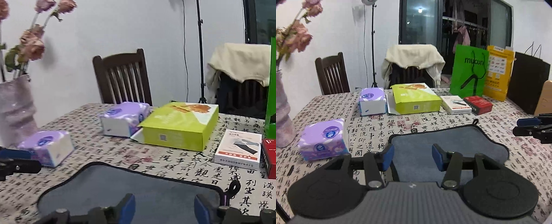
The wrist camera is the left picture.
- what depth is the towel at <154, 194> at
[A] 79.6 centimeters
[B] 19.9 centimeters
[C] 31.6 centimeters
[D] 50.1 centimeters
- [C]
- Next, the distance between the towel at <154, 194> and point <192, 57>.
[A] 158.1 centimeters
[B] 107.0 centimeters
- [A]
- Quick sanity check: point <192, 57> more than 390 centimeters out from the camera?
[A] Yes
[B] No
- [B]
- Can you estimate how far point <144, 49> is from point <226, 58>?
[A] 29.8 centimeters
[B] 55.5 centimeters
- [B]
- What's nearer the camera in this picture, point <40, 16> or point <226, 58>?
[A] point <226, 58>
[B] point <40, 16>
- [B]
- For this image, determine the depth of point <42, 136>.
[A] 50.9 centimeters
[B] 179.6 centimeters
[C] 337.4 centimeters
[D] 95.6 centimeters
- [A]
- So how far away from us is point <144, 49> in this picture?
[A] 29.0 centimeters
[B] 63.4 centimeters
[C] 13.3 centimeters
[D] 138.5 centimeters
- [D]
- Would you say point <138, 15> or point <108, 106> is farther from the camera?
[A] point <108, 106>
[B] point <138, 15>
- [B]
